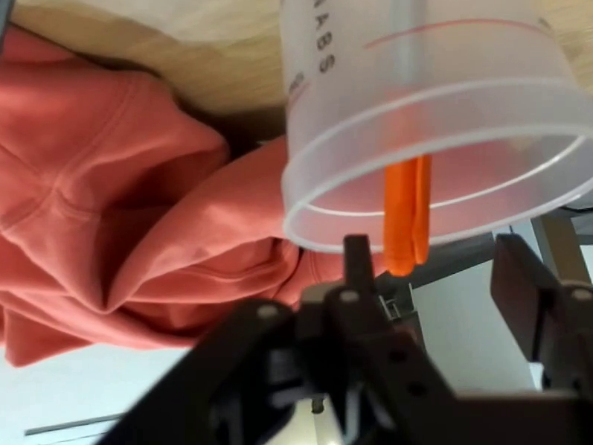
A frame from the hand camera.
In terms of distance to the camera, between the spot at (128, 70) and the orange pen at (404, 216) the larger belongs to the spot at (128, 70).
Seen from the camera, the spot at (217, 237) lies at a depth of 0.300 m.
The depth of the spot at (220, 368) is 0.102 m.
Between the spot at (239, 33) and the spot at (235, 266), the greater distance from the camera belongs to the spot at (235, 266).
